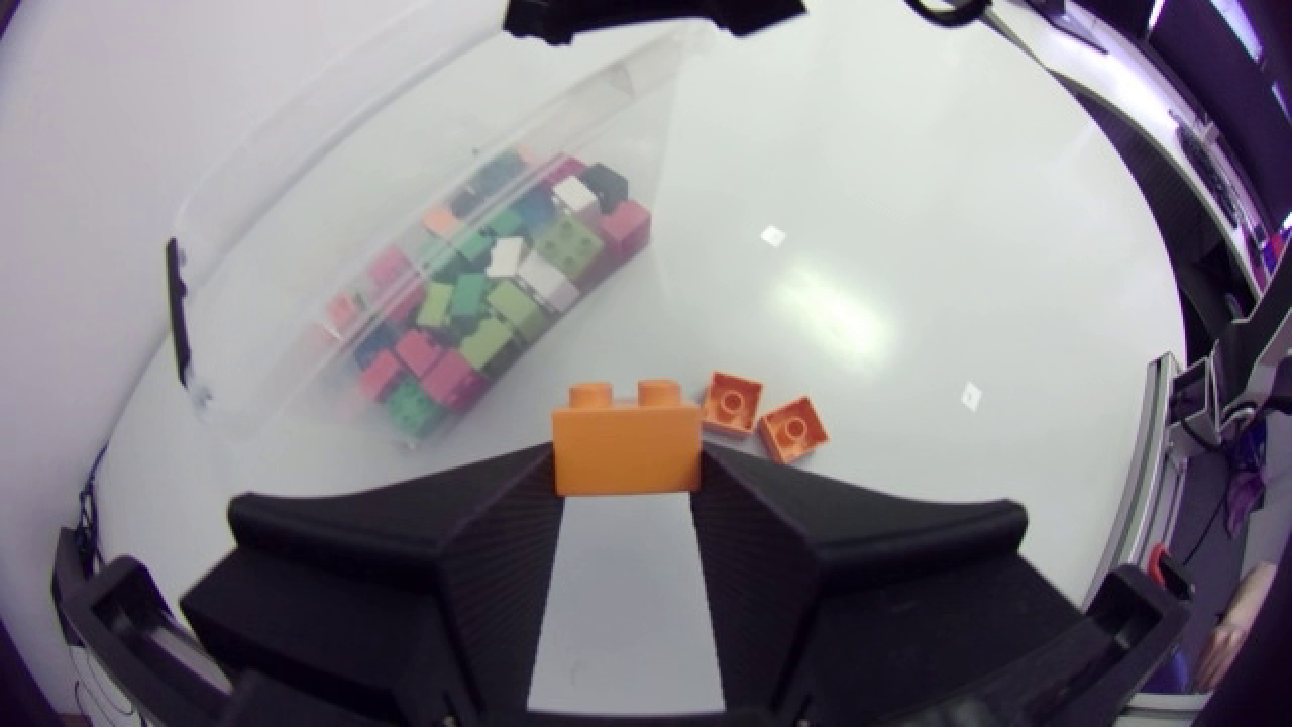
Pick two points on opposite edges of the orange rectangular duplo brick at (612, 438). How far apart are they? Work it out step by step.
Real size ≈ 3.2 cm
Edge pixels: (554, 441), (701, 435)
Apparent size = √((701 − 554)² + (441 − 435)²) = 147 px
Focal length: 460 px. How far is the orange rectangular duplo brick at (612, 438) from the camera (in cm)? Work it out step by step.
Depth = focal length × real size ÷ apparent size = 460 × 3.2 ÷ 147 = 10.0 cm
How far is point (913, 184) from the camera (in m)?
0.342
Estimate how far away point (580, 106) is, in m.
0.155
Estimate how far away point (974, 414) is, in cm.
25.6
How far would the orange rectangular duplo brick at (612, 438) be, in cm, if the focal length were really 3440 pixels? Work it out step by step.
Depth = focal length × real size ÷ apparent size = 3440 × 3.2 ÷ 147 = 74.9 cm
